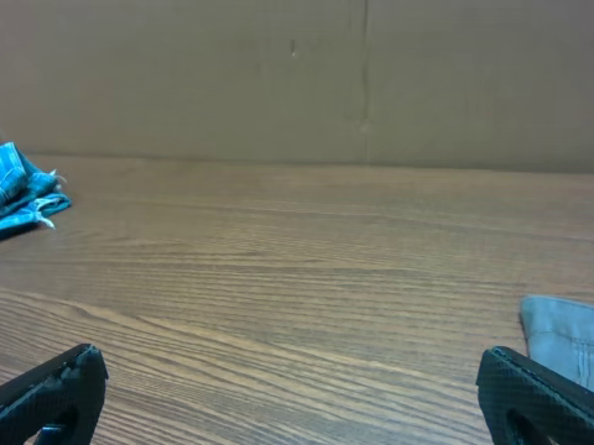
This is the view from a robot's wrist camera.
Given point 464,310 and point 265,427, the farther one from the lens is point 464,310.
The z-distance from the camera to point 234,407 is 28.7 centimetres.
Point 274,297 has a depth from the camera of 38.5 centimetres.
